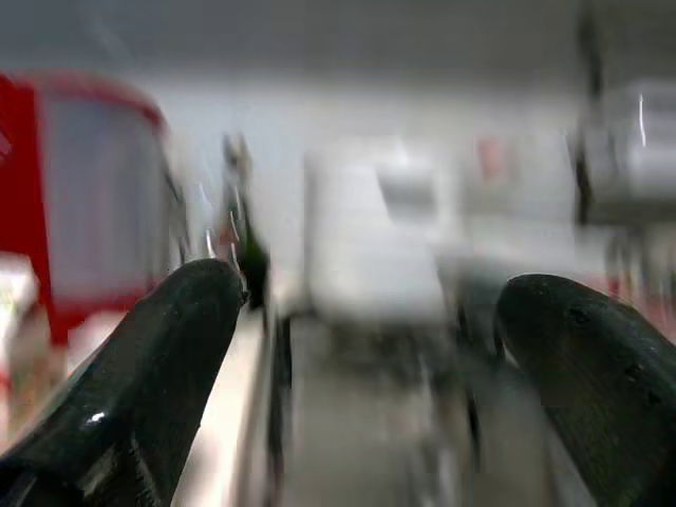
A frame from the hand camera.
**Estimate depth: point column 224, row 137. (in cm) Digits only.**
60.0

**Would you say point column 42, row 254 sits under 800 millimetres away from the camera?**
Yes.

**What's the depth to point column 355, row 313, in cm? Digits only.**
42.7

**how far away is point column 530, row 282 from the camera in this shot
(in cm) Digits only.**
9.2

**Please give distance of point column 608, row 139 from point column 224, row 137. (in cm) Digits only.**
54.6

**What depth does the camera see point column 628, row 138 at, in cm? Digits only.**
55.3

